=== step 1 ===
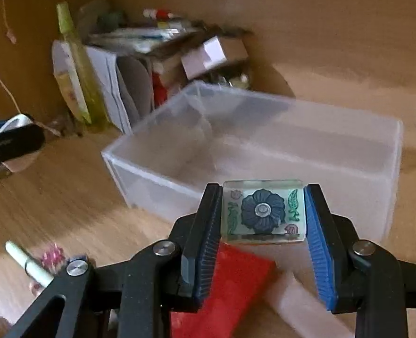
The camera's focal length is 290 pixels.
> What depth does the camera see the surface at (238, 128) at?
373 mm
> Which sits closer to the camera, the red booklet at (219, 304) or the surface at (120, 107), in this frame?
the red booklet at (219, 304)
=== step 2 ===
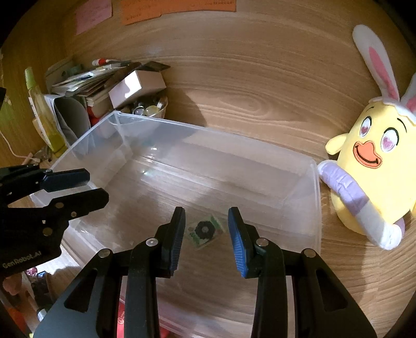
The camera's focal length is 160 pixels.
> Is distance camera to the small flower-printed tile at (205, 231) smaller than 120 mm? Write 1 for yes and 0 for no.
0
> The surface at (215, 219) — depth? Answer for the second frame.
172 mm
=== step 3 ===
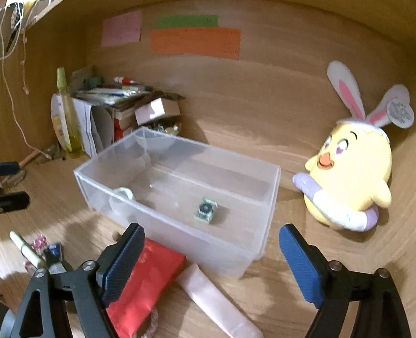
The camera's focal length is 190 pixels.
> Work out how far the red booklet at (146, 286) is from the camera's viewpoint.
156 mm
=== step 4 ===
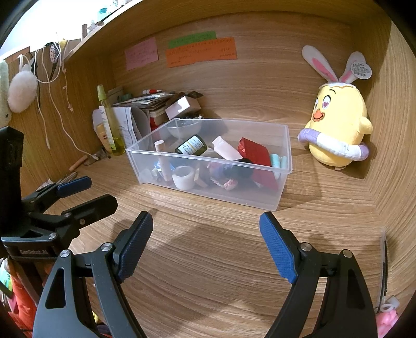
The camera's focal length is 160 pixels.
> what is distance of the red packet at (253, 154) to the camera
268 mm
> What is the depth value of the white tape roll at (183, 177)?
242 mm
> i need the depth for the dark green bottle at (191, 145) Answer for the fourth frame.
300 mm
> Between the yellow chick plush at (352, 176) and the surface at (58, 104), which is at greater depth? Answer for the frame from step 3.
the surface at (58, 104)
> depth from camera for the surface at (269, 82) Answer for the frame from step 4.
333 mm
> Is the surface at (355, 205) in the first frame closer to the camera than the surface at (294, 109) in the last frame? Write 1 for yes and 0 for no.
1
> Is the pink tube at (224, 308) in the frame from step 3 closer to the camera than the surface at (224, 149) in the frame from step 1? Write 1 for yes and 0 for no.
1
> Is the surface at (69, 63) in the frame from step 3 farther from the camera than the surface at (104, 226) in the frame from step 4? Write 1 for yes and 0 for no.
1
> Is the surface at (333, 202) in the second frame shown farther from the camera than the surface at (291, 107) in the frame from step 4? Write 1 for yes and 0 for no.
0
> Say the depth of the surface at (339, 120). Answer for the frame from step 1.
280 mm
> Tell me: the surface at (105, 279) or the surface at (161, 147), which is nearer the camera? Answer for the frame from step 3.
the surface at (105, 279)
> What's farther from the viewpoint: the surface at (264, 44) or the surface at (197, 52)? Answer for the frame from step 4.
the surface at (197, 52)
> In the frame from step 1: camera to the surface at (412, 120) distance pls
333 mm
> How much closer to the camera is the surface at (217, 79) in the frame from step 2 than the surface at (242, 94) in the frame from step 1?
110 mm
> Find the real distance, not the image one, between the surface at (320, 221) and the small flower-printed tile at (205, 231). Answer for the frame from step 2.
113 mm
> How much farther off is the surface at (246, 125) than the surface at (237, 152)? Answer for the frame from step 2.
101 mm
